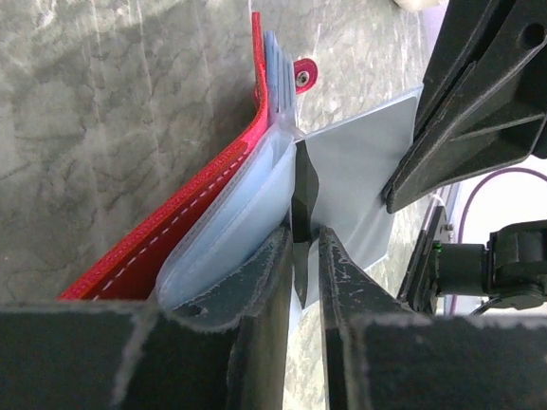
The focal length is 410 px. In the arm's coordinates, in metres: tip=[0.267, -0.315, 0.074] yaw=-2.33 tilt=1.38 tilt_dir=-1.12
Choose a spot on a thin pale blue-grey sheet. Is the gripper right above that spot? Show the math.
Thin pale blue-grey sheet: pixel (353, 169)
Spot straight below the gripper: (188, 241)
Error right in the picture: about 0.001 m
Error up in the picture: about 0.022 m
Picture right, in the arm's axes = (cos(yaw), sin(yaw)) = (cos(-2.33), sin(-2.33)) = (-0.688, -0.725)
Picture up, in the arm's axes = (-sin(yaw), cos(yaw)) = (0.725, -0.688)
Move = error right * picture right + error up * picture up = 0.001 * (-0.688, -0.725) + 0.022 * (0.725, -0.688) = (0.015, -0.016) m
Goal = tip + move = (0.267, -0.315) + (0.015, -0.016) = (0.282, -0.331) m
Distance to move = sqrt(0.015^2 + (-0.016)^2) = 0.022 m
Lined up (within 0.02 m)? 0.022 >= 0.02, so no
